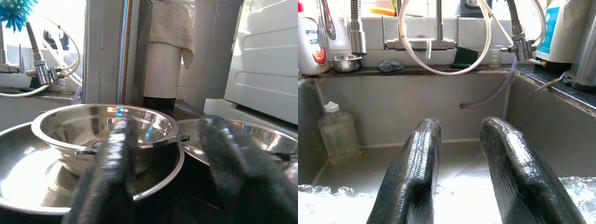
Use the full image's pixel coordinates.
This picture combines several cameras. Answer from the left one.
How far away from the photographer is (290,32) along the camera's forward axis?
342 mm

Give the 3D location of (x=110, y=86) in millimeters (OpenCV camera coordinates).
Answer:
(-71, -40, 343)

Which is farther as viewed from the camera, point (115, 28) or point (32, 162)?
point (115, 28)

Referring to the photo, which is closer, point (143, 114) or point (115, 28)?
point (143, 114)

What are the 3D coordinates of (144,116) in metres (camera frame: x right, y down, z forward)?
(-0.005, 0.011, 0.238)

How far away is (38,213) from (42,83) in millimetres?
362

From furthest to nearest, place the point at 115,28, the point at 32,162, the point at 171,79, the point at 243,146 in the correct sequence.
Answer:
the point at 171,79 → the point at 115,28 → the point at 32,162 → the point at 243,146

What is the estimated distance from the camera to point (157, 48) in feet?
1.511

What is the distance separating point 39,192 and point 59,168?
3.4cm

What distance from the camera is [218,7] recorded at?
24.43 inches

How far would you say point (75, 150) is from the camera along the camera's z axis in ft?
0.486

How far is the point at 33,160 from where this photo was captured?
0.623 feet

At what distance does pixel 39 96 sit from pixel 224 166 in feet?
1.860

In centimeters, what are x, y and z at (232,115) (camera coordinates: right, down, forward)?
(21.2, 2.0, 46.7)

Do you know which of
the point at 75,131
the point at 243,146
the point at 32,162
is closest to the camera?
the point at 243,146

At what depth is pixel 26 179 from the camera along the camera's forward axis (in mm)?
167

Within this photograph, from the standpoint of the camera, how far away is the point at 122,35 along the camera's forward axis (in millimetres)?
319

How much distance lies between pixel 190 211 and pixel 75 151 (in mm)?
113

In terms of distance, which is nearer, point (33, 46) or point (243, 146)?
point (243, 146)

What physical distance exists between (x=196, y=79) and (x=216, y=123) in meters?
0.609

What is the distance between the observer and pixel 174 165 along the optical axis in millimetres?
161

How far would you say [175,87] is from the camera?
0.517 m

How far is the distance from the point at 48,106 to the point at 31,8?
0.258m
